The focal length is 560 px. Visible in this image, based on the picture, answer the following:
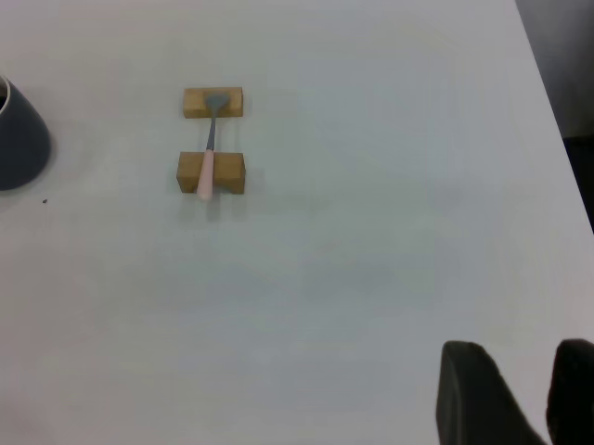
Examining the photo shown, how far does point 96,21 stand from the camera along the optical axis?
661 millimetres

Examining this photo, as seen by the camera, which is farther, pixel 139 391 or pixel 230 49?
pixel 230 49

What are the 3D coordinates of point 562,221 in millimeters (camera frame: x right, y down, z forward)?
(248, -6, 524)

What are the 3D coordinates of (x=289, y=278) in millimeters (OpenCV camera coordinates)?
(-3, 46, 499)

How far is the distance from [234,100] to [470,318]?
0.313m

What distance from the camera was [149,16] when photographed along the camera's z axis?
0.664 meters

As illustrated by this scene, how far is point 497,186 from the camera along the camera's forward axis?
54.3cm

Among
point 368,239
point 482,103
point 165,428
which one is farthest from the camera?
point 482,103

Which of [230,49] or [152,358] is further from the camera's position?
[230,49]

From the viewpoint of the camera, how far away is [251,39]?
2.113ft

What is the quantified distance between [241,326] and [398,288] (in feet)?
0.459

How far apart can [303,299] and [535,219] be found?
9.01 inches

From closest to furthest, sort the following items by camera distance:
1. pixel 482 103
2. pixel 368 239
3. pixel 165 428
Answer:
pixel 165 428 → pixel 368 239 → pixel 482 103

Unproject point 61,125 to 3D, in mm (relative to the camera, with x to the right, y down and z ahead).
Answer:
(-238, -105, 587)

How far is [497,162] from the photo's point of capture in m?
0.557

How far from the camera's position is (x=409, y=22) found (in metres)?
0.653

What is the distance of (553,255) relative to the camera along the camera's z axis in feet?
1.663

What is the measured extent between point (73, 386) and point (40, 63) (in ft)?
1.211

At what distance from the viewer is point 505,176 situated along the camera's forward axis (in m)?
0.549

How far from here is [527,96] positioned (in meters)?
0.597

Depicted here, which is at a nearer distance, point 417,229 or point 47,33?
point 417,229

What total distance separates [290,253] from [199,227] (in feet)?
0.292

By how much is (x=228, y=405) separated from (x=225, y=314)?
0.075 meters
